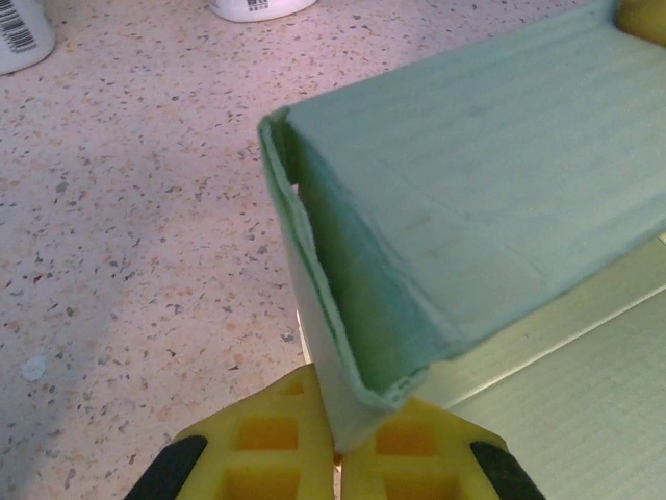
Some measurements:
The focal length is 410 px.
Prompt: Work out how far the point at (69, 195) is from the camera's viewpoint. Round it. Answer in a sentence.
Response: Looking through the camera, the point at (69, 195) is about 16 centimetres away.

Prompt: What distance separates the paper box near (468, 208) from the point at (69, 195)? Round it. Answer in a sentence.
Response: The distance separating the paper box near (468, 208) and the point at (69, 195) is roughly 16 centimetres.

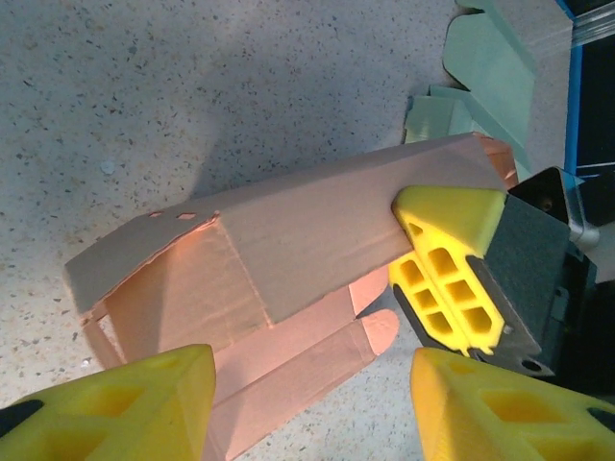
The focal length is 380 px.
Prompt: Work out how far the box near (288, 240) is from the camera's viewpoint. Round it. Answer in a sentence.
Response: Looking through the camera, the box near (288, 240) is about 12 centimetres away.

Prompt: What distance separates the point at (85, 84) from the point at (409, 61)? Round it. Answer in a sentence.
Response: The distance separating the point at (85, 84) and the point at (409, 61) is roughly 29 centimetres.

